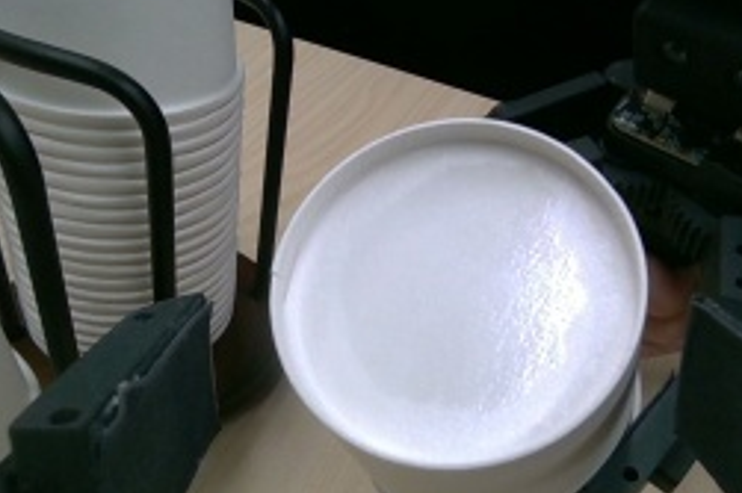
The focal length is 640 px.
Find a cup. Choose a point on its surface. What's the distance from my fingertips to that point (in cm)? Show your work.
Where the fingertips would meet: pixel (439, 332), depth ≈ 11.4 cm
Cup: pixel (459, 281), depth ≈ 9.5 cm
Forward = object depth − fingertip depth = 9.5 − 11.4 = -1.9 cm
Right of the fingertips ≈ 0.1 cm
Down from the fingertips ≈ -0.9 cm
Total distance = √(forward² + right² + down²) = √((-1.9)² + 0.1² + (-0.9)²) = 2.1 cm
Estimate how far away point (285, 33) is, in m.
0.201
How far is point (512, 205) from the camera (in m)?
0.097
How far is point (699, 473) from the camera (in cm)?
24.7
